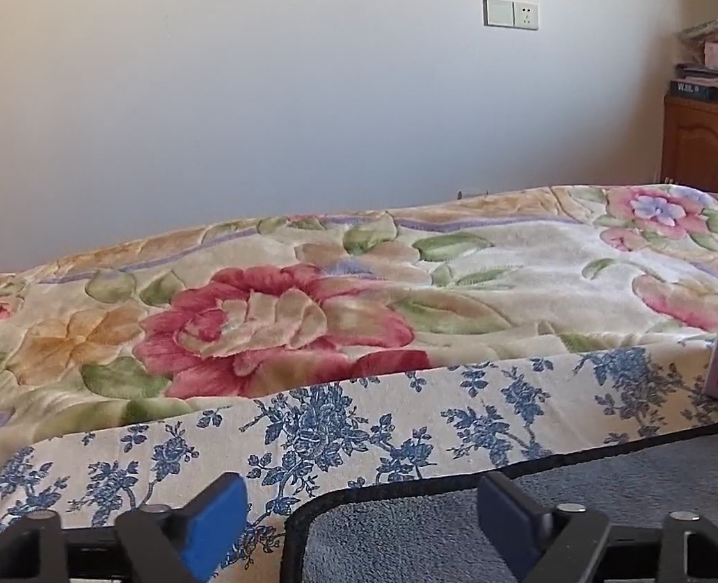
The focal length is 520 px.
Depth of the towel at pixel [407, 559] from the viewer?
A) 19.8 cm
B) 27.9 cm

A

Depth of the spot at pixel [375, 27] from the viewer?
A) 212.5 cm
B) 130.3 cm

B

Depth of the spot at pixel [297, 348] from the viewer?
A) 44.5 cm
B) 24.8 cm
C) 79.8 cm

A

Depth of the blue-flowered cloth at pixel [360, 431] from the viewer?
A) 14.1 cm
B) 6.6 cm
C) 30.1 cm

C

